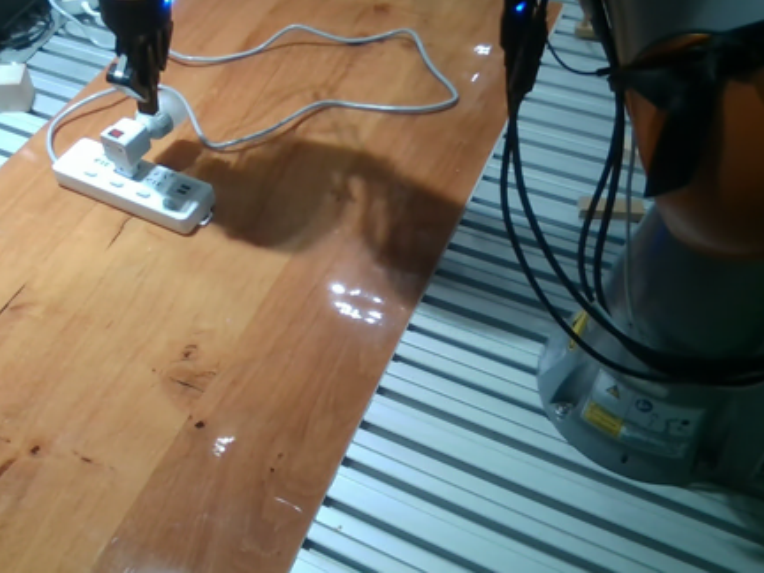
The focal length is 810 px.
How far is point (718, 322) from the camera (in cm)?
65.2
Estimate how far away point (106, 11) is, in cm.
84.4
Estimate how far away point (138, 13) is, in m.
0.84
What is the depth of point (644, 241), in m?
0.69
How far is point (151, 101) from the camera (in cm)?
95.1
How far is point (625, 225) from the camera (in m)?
0.71
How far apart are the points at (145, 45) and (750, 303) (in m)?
0.63
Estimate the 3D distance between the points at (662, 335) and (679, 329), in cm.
1.4
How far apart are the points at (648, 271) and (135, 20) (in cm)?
55.1
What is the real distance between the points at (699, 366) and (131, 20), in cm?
62.7
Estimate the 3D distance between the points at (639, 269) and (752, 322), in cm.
9.3
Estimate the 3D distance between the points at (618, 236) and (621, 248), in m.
0.02
